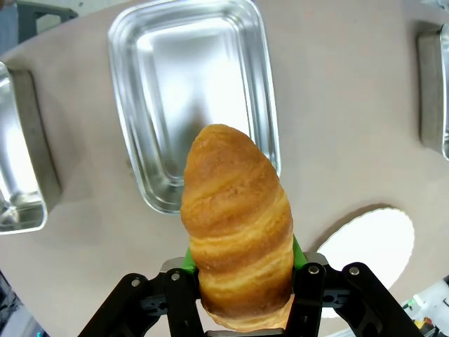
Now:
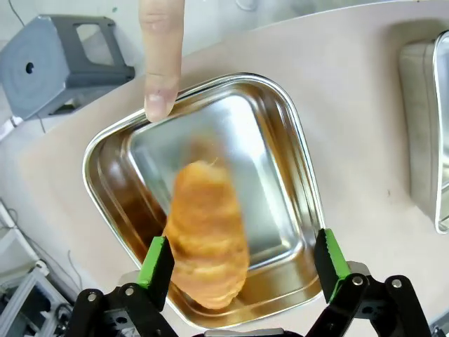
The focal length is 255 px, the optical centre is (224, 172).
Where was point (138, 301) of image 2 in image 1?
on the gripper
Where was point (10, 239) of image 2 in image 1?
out of view
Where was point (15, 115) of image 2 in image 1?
out of view
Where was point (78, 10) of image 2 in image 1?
out of view
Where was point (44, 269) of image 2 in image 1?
out of view
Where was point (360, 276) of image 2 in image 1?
on the gripper
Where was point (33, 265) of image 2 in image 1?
out of view
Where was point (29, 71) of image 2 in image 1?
out of view
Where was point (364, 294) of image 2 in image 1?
on the gripper
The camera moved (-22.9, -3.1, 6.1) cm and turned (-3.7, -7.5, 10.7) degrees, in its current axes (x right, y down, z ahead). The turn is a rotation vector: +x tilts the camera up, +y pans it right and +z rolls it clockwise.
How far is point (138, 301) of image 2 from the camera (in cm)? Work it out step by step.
In image 1: it moves with the camera, so can't triangulate
Estimated depth: about 8.7 cm
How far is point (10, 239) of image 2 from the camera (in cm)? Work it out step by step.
In image 1: out of view, so can't triangulate
Estimated depth: about 119.7 cm
